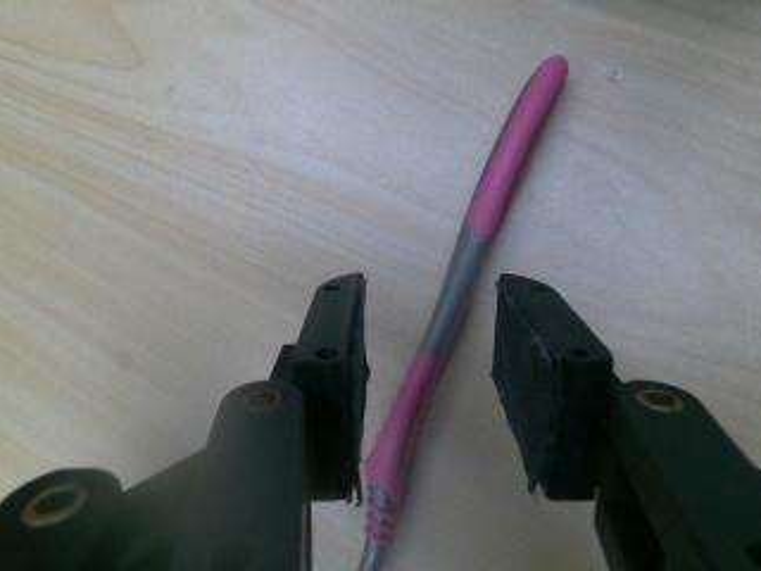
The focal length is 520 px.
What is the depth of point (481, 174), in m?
0.136
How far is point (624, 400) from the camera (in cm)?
6.8
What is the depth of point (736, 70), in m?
0.124
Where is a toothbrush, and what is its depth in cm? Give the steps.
Location: (386, 467)
Endpoints: (366, 533), (545, 59)
Size in pixels = sqrt((545 - 366)**2 + (533 - 59)**2) = 507 px
True size ~ 13.4 cm
Depth = focal length * true size / size in pixels = 520 * 13.4 / 507 = 13.7 cm
